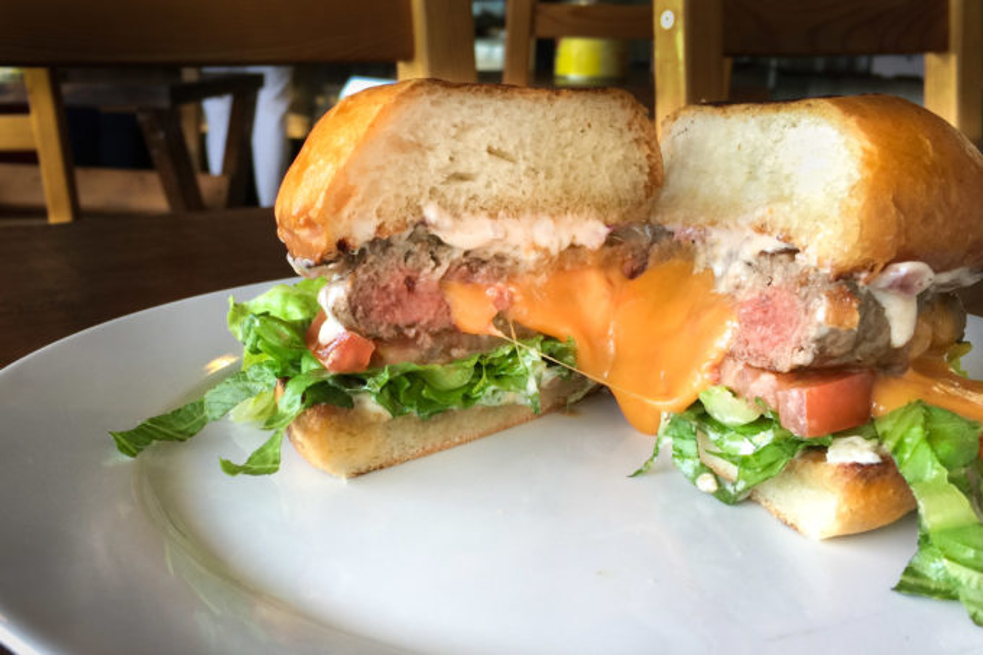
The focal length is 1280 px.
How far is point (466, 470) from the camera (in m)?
0.32
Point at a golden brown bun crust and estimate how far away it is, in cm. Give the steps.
Position in the image: (464, 161)
Opposite edges: (282, 184), (655, 140)
Apparent size = sqrt((655 - 282)^2 + (184 - 140)^2) = 376 px
Actual size: about 9.4 cm
Depth = focal length * actual size / apparent size = 1280 * 9.4 / 376 = 32.0 cm
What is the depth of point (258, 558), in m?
0.28
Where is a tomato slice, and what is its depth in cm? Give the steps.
Position in the image: (805, 396)
Opposite edges: (720, 379), (869, 408)
Apparent size = sqrt((869 - 720)^2 + (408 - 379)^2) = 152 px
Actual size: about 3.4 cm
Depth = focal length * actual size / apparent size = 1280 * 3.4 / 152 = 28.6 cm
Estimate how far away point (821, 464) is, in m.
0.29
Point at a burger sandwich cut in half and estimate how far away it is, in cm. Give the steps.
Position in the image: (404, 262)
Opposite edges: (130, 453), (625, 93)
Apparent size = sqrt((625 - 130)^2 + (453 - 93)^2) = 612 px
Actual size: about 15.6 cm
Depth = focal length * actual size / apparent size = 1280 * 15.6 / 612 = 32.6 cm
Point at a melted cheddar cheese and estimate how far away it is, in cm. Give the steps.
Position in the image: (617, 328)
Opposite edges: (444, 288), (724, 352)
Apparent size = sqrt((724 - 444)^2 + (352 - 288)^2) = 287 px
Actual size: about 7.5 cm
Depth = focal length * actual size / apparent size = 1280 * 7.5 / 287 = 33.4 cm
